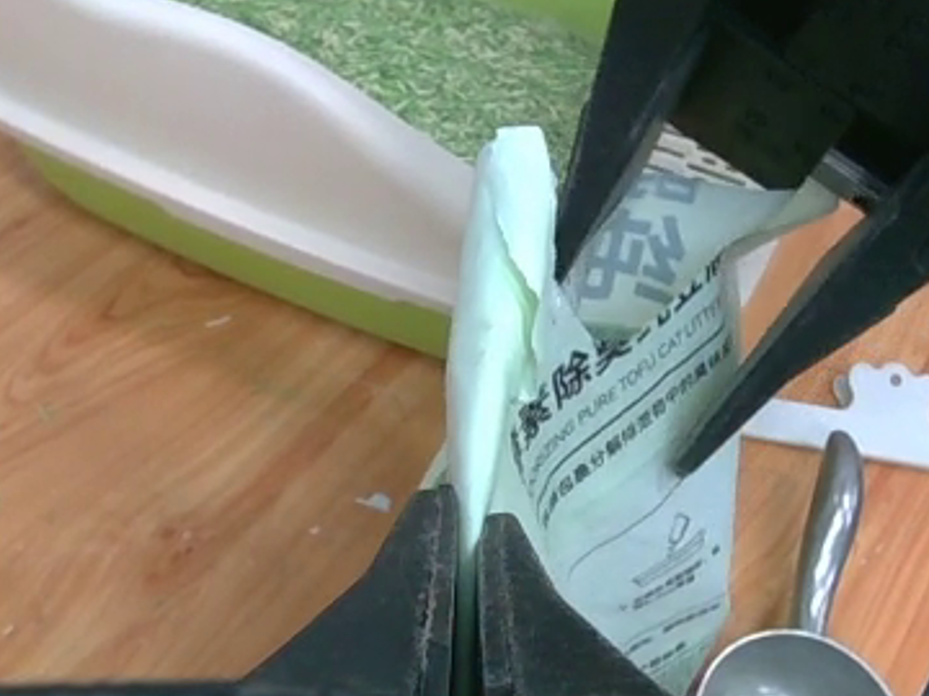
Query: tcp to the long white clip along the approach axis, how far
A. 224 mm
B. 381 mm
Result: A. 224 mm
Query: How far must the jaws travel forward to reach the level of the metal scoop?
A. 60 mm
B. 40 mm
C. 89 mm
Result: C. 89 mm
Query: What's the spacing between the jaw tips and the litter box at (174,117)?
A. 274 mm
B. 162 mm
C. 466 mm
Result: A. 274 mm
Query: Is the long white clip left or right of the gripper, and by how much?
A. right: 190 mm
B. left: 190 mm
Result: A. right: 190 mm
Query: left or right for the metal scoop
A. right
B. left
Result: A. right
